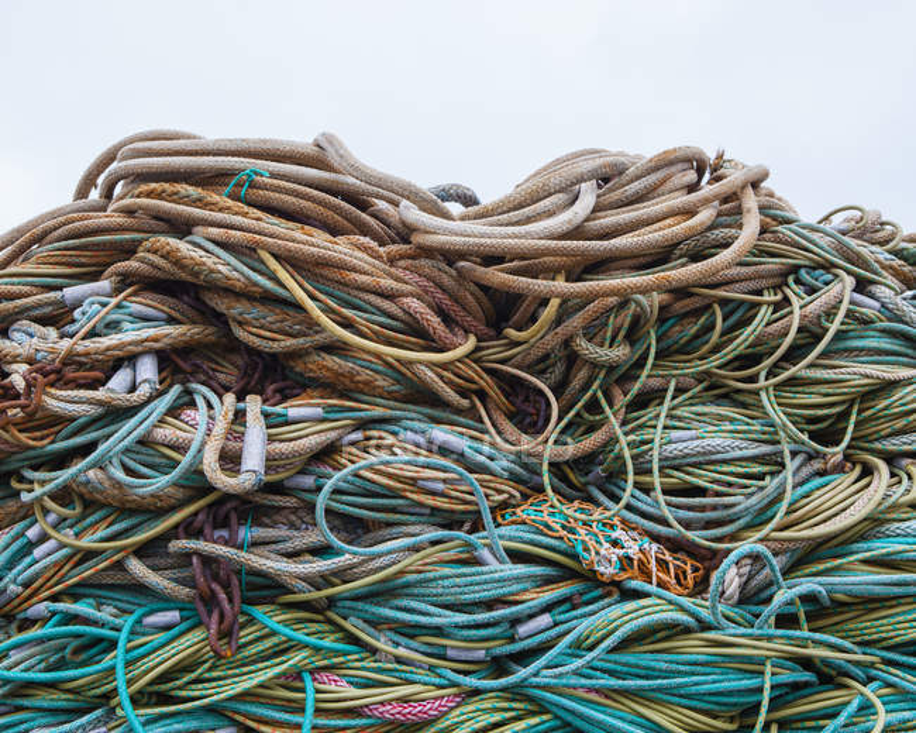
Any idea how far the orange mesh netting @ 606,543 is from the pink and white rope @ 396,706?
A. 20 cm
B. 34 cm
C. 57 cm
C
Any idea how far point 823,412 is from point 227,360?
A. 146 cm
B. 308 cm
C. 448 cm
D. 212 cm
A
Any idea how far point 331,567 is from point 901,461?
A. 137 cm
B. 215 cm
A
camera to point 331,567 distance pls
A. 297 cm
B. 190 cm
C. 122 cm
B
